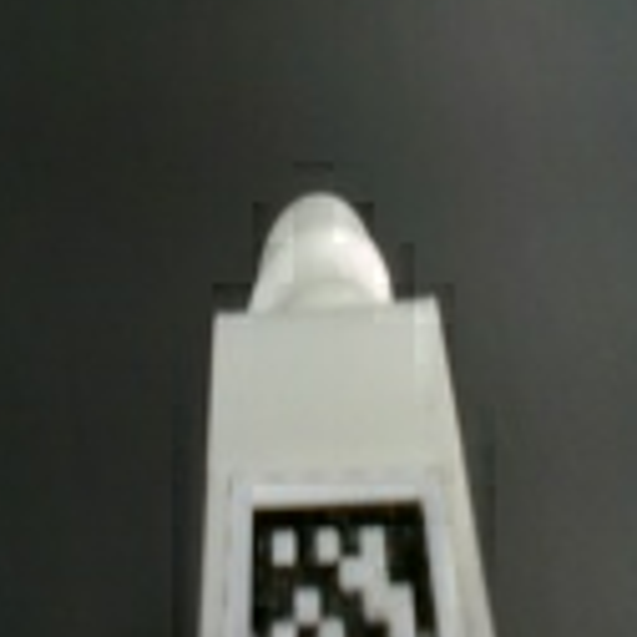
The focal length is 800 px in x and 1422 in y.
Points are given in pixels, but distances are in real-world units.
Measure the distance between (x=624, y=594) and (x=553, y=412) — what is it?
0.131ft

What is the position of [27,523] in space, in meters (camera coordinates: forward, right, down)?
(0.220, -0.080, 0.032)

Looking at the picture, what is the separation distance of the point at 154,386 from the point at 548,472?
0.401ft

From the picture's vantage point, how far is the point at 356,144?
9.59 inches

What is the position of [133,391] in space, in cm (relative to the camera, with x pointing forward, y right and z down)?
(22.7, -5.3, 1.2)

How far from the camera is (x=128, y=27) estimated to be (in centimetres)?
23.2

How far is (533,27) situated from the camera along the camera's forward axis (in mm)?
257

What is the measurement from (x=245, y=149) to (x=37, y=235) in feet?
0.199

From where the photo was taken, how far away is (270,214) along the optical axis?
0.778ft

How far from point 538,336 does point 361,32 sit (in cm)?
7.7

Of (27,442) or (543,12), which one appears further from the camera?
(543,12)

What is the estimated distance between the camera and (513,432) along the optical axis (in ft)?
0.816

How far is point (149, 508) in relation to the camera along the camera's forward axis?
22.6 centimetres

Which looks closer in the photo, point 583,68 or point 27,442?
point 27,442

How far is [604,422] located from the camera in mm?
256

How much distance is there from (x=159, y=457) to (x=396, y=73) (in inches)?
3.84

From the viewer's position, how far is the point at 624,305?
259 mm

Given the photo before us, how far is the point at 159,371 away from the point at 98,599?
0.039 m

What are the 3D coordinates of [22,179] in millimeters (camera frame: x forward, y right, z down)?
(224, -84, -22)

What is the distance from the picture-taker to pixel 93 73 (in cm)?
22.9
